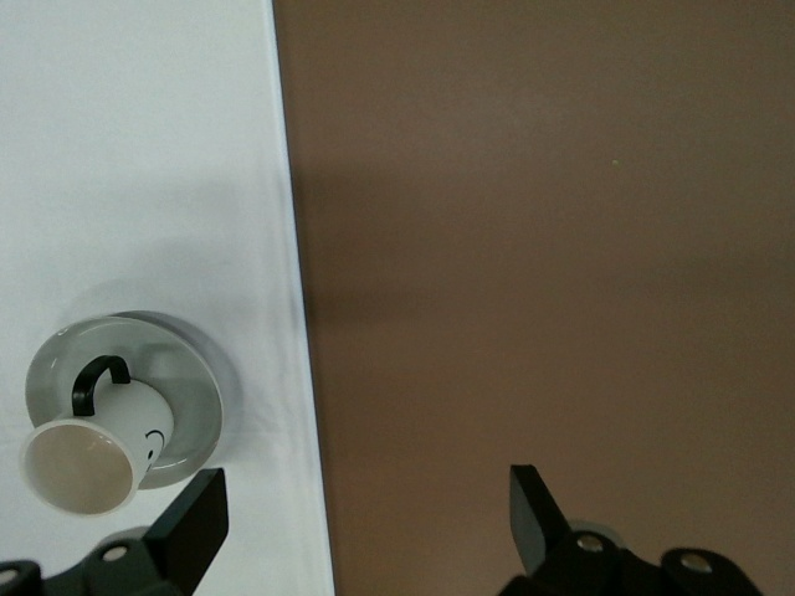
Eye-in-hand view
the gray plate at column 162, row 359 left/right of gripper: left
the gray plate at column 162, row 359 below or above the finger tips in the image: above
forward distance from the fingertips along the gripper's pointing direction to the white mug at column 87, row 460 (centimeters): 23.5
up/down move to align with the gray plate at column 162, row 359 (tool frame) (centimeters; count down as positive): 3.1
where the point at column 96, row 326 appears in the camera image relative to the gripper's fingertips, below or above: above
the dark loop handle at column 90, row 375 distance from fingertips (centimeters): 34.5
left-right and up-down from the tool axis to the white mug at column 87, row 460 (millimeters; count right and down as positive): -255, 105
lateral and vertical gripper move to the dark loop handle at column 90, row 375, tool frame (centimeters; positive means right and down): -24.8, 3.1
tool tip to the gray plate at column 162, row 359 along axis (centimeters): 29.3
